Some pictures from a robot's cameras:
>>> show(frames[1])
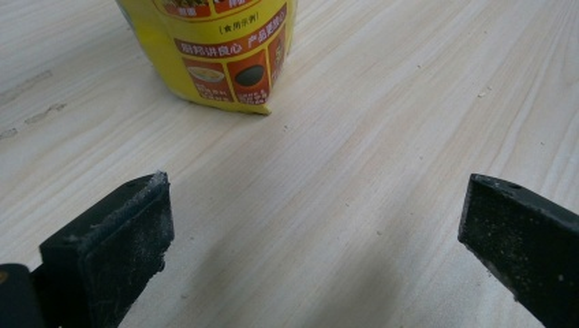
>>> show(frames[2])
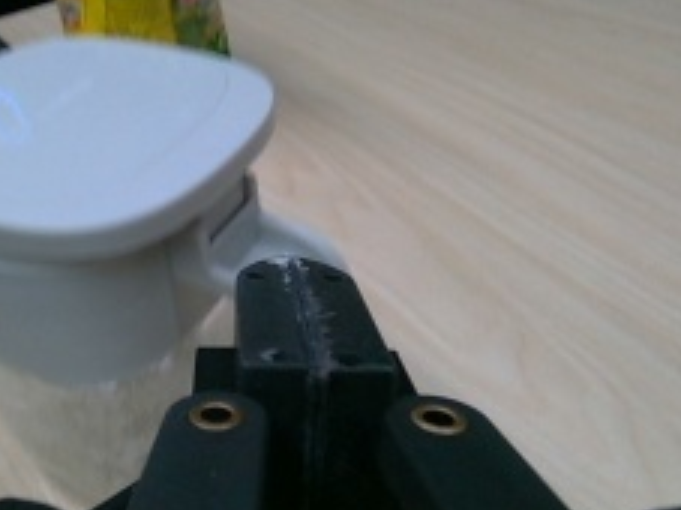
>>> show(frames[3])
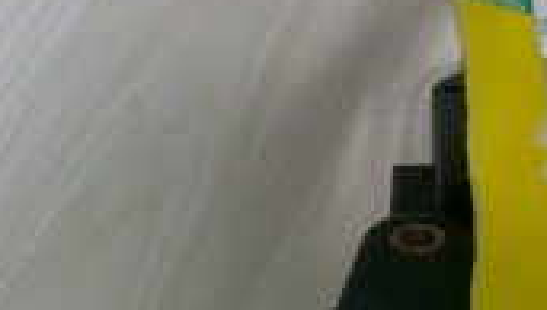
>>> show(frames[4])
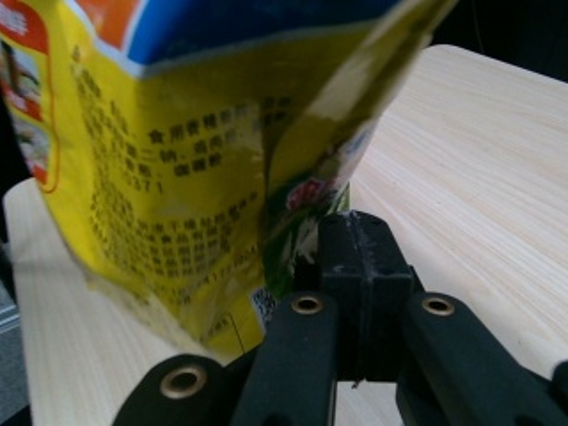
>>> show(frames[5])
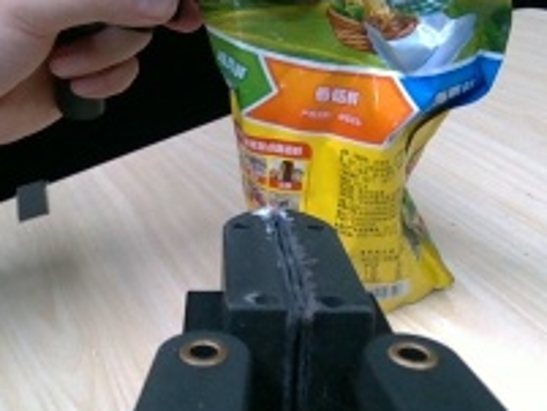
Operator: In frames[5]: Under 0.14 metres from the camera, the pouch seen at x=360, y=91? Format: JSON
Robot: {"answer": false}
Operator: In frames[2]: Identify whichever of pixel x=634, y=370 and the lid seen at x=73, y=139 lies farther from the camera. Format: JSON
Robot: {"answer": "pixel x=634, y=370"}
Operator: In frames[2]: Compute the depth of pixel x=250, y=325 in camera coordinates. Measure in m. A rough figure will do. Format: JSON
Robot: {"answer_m": 0.09}
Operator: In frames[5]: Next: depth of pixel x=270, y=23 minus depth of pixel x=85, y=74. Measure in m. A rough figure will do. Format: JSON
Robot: {"answer_m": -0.04}
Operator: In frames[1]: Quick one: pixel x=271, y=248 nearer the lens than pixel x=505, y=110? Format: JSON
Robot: {"answer": true}
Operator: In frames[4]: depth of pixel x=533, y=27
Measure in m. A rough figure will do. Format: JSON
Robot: {"answer_m": 1.13}
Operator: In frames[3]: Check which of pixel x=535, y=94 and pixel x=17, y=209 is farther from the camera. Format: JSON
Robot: {"answer": "pixel x=17, y=209"}
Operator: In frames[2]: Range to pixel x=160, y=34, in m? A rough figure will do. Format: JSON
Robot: {"answer_m": 0.30}
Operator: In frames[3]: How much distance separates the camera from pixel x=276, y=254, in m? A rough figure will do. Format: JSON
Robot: {"answer_m": 0.27}
